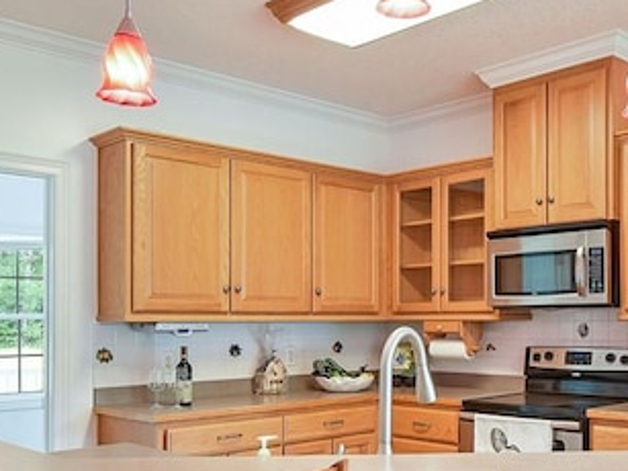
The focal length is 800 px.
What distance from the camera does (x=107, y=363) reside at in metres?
3.95

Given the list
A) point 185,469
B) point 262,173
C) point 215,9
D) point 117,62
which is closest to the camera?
point 185,469

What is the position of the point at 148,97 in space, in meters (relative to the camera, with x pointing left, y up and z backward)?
(0.42, 0.35, -2.13)

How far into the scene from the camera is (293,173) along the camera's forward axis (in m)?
4.36

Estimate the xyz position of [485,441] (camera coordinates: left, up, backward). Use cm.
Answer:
(-82, -98, -369)

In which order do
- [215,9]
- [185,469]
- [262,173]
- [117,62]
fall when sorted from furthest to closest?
1. [262,173]
2. [215,9]
3. [117,62]
4. [185,469]

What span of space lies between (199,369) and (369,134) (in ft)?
6.17

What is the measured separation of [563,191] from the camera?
3.84 m

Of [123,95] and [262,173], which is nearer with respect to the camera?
[123,95]

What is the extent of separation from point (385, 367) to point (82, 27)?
251cm

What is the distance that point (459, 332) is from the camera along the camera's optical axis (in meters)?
4.46

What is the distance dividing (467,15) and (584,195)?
102 cm

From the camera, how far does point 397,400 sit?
4.30 metres

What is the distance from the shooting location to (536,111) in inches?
157

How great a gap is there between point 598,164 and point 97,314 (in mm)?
2481

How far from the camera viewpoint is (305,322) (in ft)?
15.1

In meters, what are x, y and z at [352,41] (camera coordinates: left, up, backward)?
(-0.17, 0.80, -3.43)

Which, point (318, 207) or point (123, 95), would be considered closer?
point (123, 95)

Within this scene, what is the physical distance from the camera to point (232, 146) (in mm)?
4255

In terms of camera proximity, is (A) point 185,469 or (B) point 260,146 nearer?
(A) point 185,469

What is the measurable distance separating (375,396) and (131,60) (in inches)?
109

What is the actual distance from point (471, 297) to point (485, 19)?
63.7 inches

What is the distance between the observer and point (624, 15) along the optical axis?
336 cm
